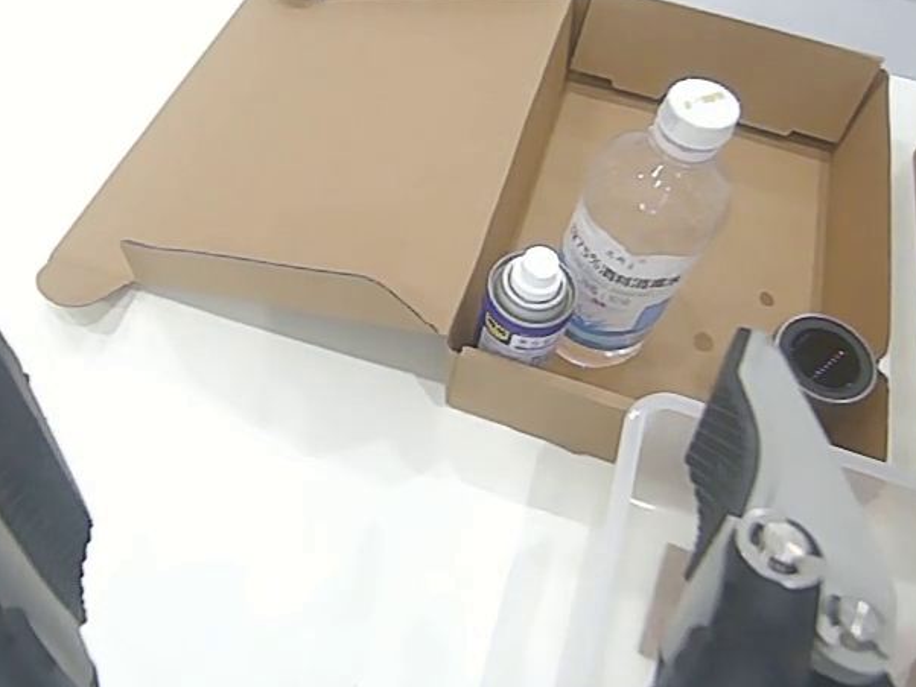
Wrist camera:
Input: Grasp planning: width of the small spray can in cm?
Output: roughly 4 centimeters
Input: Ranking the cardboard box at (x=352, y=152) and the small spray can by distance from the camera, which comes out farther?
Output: The cardboard box, I'd say.
